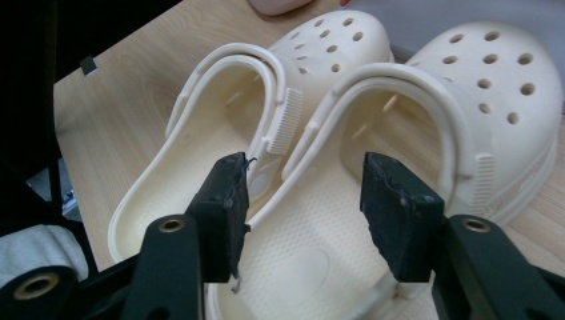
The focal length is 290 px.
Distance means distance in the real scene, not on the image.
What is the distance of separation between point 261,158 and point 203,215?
93 millimetres

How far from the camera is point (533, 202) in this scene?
0.179m

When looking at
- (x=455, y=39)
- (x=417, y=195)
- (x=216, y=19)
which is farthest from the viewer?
(x=216, y=19)

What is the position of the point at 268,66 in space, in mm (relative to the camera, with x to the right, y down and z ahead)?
(-8, -56, 174)

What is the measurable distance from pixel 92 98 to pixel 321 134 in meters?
0.353

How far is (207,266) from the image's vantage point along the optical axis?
75 mm

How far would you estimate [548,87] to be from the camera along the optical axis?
156 mm

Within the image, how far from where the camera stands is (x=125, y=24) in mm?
479

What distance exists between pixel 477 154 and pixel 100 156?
334 mm

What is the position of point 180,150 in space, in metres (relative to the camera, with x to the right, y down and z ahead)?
(-0.081, -0.008, 0.231)

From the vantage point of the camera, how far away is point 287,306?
6.83 inches

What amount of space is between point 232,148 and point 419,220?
19.2cm

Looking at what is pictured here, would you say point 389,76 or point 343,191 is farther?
point 343,191

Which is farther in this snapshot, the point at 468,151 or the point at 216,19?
the point at 216,19

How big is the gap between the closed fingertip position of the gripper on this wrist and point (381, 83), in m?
0.065

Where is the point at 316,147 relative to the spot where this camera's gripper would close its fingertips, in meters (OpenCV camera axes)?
(0.010, -0.013, 0.049)

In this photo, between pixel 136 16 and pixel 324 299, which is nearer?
pixel 324 299

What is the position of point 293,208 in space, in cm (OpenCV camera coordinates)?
(0.8, 3.1, 18.4)

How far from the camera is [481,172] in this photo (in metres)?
0.121

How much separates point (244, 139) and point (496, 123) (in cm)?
17.3

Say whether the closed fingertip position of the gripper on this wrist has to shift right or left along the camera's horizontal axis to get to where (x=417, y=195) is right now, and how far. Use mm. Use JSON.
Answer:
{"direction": "right", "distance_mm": 26}

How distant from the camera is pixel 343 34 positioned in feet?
0.704

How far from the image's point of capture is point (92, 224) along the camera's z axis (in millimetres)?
261

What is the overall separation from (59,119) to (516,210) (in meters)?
0.479

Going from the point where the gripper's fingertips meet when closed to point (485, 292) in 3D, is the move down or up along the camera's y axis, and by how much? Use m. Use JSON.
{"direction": "down", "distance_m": 0.017}

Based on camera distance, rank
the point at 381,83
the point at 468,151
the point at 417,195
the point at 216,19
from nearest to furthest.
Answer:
the point at 417,195
the point at 468,151
the point at 381,83
the point at 216,19

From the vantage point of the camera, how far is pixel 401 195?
0.077 meters
